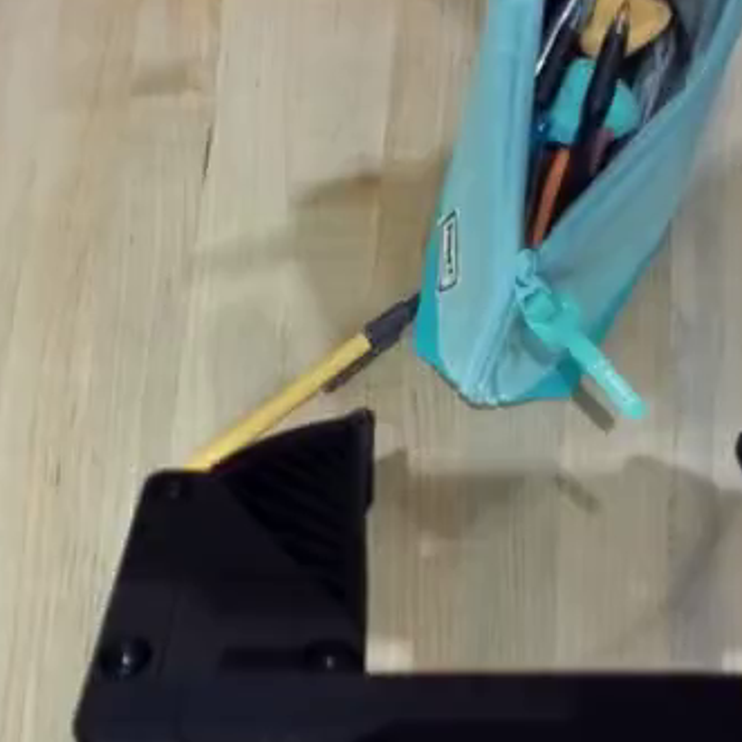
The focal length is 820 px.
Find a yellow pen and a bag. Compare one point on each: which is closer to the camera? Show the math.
Yellow pen: pixel (303, 384), depth ≈ 38.0 cm
Bag: pixel (595, 193), depth ≈ 29.1 cm
Compare the depths: 29.1 < 38.0
Closer: bag
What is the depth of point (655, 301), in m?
0.37
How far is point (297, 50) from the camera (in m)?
0.42
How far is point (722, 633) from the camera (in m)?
0.34
